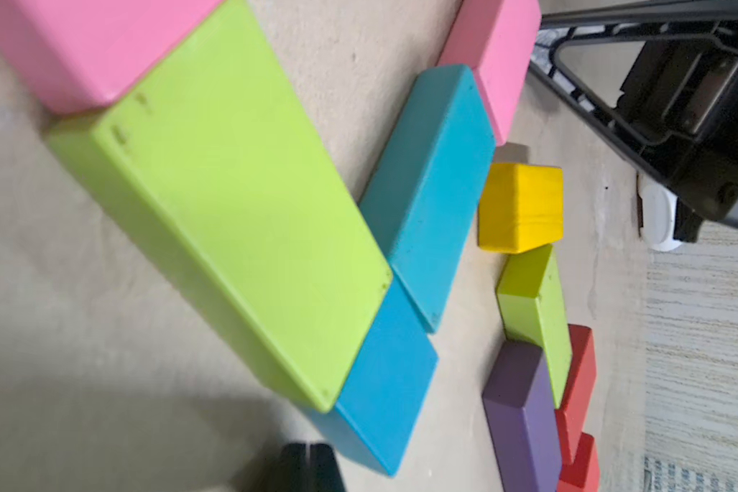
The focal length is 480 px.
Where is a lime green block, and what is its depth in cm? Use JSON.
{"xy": [203, 161], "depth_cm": 6.1}
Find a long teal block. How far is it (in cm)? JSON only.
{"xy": [418, 206], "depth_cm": 10.1}
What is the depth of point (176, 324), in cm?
7.0
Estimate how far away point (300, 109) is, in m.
0.073
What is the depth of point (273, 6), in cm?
8.7
